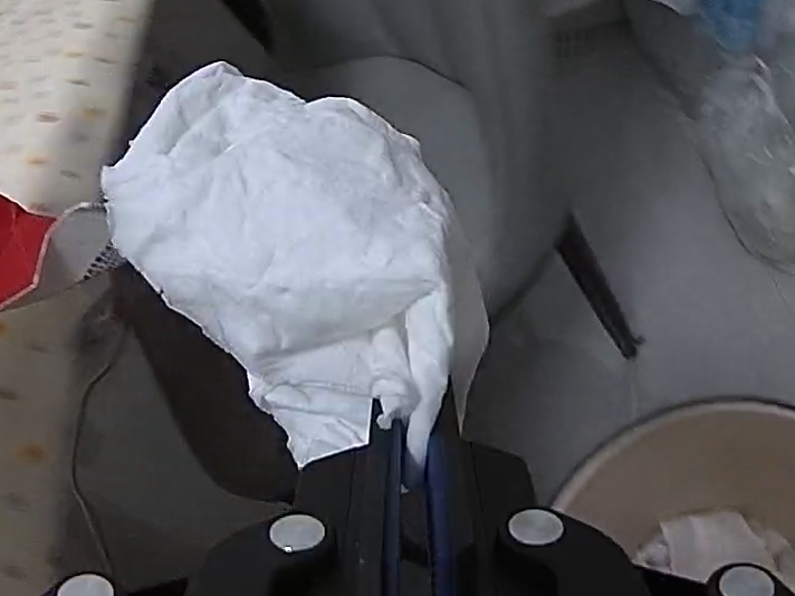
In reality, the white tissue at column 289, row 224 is 5 centimeters wide.
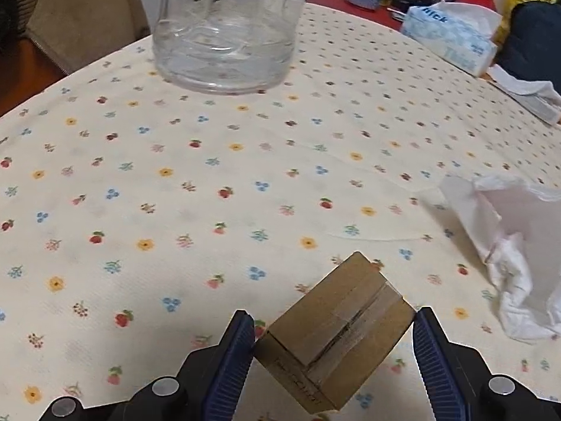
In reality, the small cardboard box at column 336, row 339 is 3 centimeters wide.
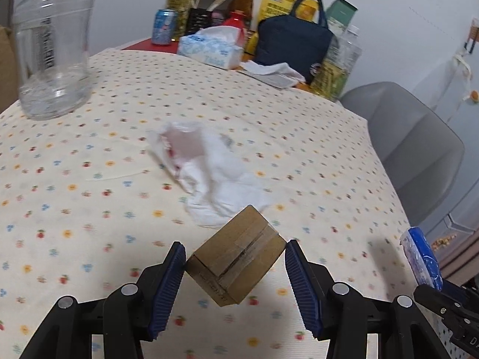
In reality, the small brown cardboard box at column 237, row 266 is 3 centimeters wide.
